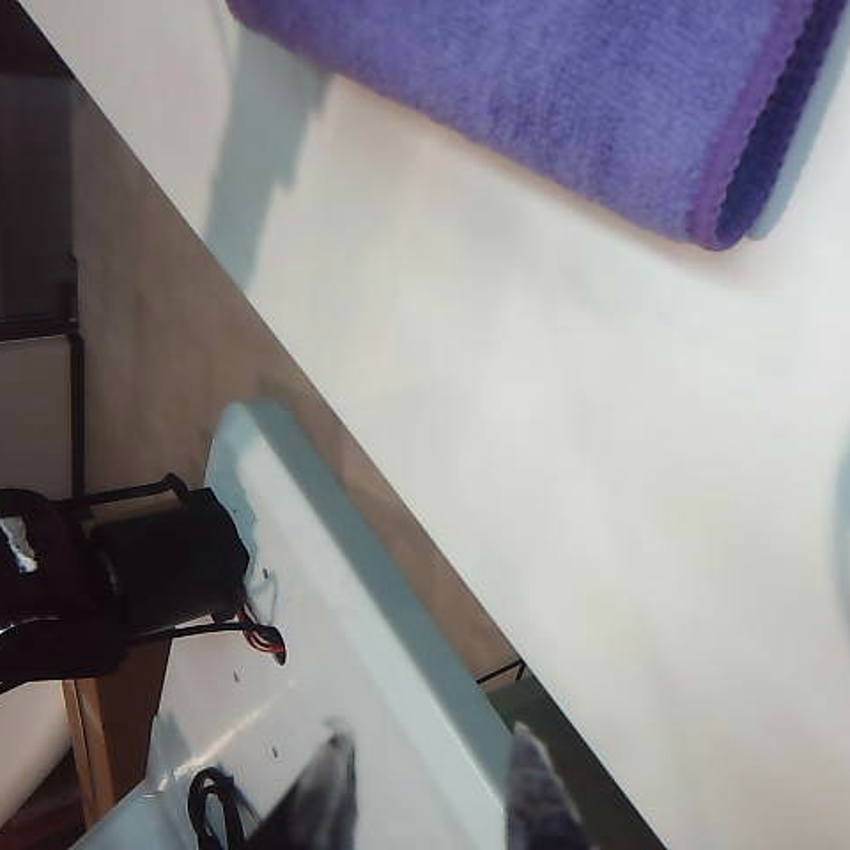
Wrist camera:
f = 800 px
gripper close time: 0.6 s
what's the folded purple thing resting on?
It's resting on the white table.
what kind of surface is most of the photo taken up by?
A plain white tabletop takes up most of the photo.
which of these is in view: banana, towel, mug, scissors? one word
Towel
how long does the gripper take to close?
The gripper takes 0.6 s to close.
sideways move needed to align with the point at (43, 594) in m? Count right as positive.
-0.189
